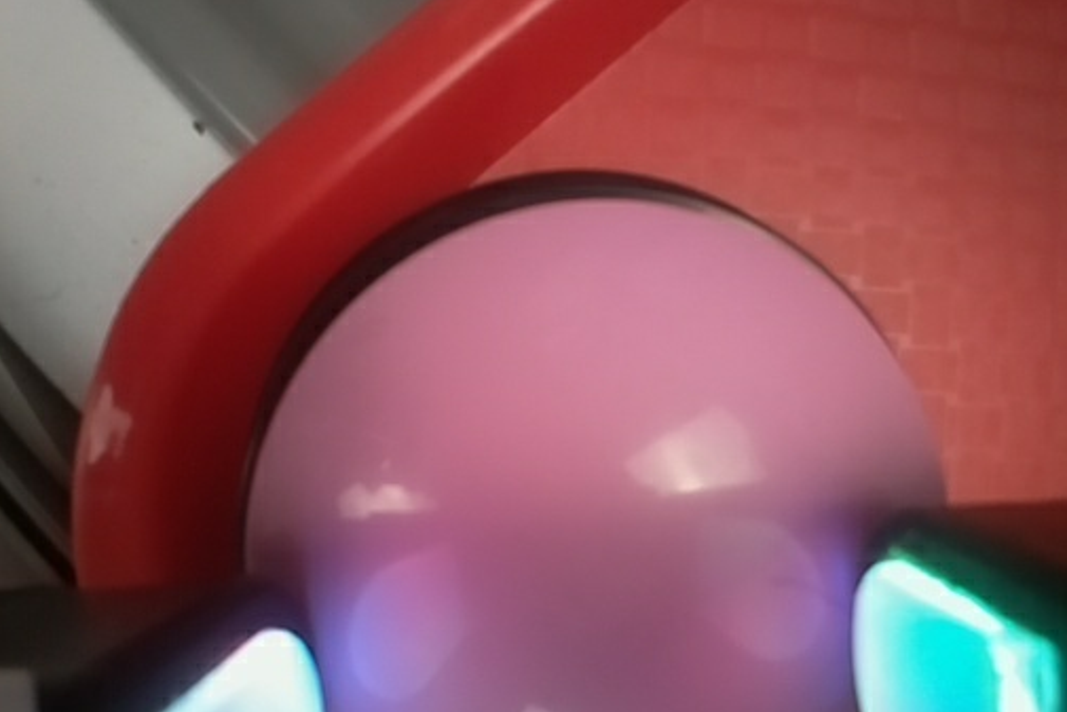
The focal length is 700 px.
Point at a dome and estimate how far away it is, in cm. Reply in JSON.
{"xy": [601, 489], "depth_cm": 6.5}
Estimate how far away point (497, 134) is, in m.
0.094
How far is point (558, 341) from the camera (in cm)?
6.5
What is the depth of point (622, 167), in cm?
9.9
